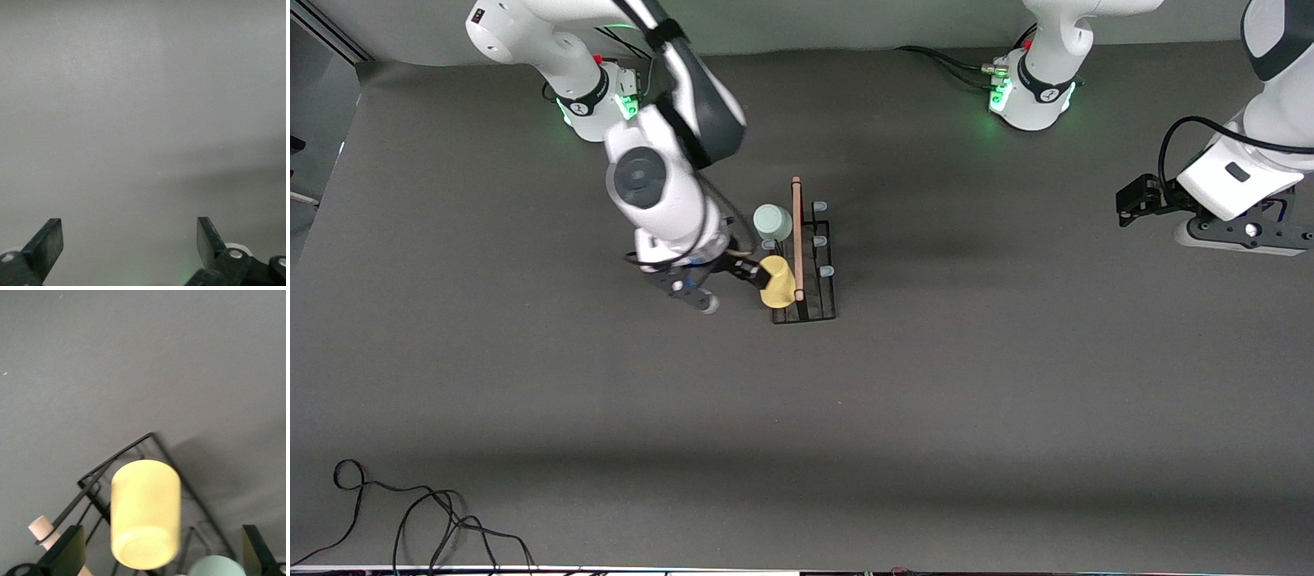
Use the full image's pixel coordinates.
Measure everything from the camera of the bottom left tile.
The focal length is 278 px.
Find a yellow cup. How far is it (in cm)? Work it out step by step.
Position in the image: (145, 512)
Edge pixels: (145, 459), (145, 569)
Apparent size = 569 - 459 = 110 px
True size: about 10.1 cm
Distance from the camera = focal length * true size / apparent size = 278 * 10.1 / 110 = 25.5 cm
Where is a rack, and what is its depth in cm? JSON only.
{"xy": [123, 453], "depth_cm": 37.8}
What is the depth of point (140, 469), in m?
0.272
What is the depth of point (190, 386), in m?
0.344
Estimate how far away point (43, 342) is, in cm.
34.7
